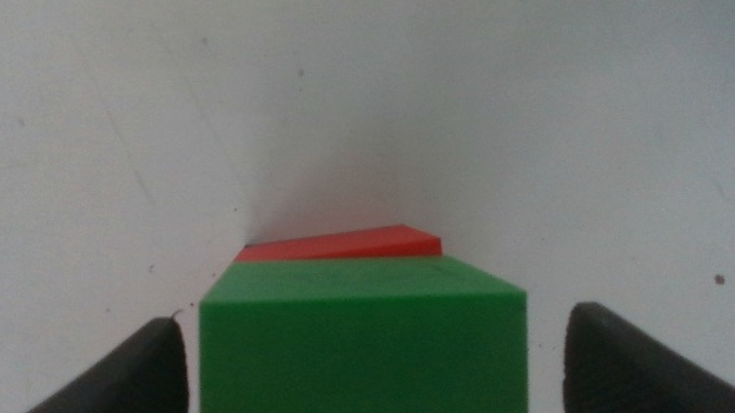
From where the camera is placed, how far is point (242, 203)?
190 millimetres

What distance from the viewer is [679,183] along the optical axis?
20.8 centimetres

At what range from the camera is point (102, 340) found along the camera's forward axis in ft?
0.613

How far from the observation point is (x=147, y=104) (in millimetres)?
185

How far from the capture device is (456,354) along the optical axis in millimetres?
104

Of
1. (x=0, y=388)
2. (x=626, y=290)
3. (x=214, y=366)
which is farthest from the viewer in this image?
(x=626, y=290)

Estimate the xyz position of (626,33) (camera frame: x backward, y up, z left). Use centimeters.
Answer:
(-20.5, 5.6, -8.4)

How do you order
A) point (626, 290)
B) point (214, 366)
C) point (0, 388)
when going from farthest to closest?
1. point (626, 290)
2. point (0, 388)
3. point (214, 366)

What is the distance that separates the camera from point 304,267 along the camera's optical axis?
0.488 ft

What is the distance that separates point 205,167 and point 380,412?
11.0 cm

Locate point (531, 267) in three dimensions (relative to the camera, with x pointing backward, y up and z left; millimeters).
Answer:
(-204, -20, -53)

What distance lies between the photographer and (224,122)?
0.188 metres

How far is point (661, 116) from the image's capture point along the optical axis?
207 mm

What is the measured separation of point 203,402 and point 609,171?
0.510ft

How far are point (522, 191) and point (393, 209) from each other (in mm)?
43

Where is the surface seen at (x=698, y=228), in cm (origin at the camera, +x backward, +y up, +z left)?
(-21.0, -0.7, -10.9)

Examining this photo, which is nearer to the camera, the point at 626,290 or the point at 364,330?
the point at 364,330

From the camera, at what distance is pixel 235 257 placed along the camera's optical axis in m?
0.190

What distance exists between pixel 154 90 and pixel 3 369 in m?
0.093

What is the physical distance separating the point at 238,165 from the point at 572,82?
0.110m

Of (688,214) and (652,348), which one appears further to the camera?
(688,214)

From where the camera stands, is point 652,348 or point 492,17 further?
point 492,17
